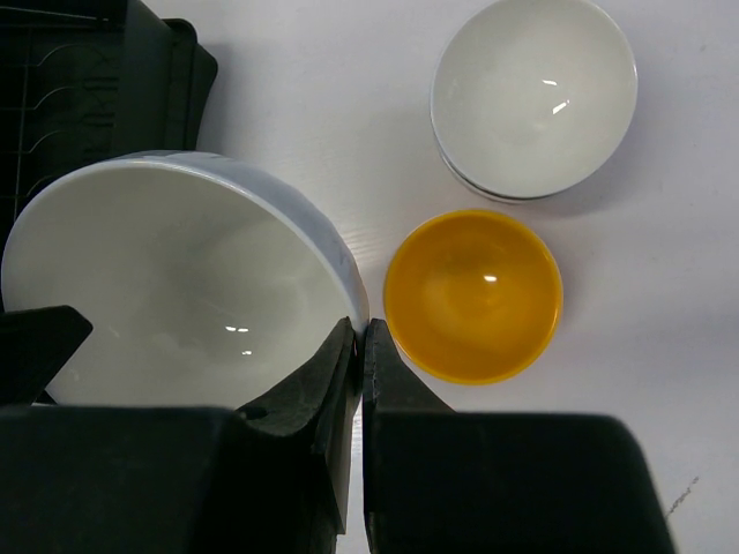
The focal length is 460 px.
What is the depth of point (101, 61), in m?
0.379
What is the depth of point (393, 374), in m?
0.096
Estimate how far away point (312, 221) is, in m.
0.131
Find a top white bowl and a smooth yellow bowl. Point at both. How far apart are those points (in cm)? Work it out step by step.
Top white bowl: pixel (535, 89), depth ≈ 27.7 cm
Smooth yellow bowl: pixel (473, 282), depth ≈ 32.2 cm
Difference across the image ≈ 12.3 cm
Depth difference = 32.2 - 27.7 = 4.5 cm
Distance = sqrt(difference across the image^2 + depth difference^2) = sqrt(12.3^2 + 4.5^2) = 13.1 cm
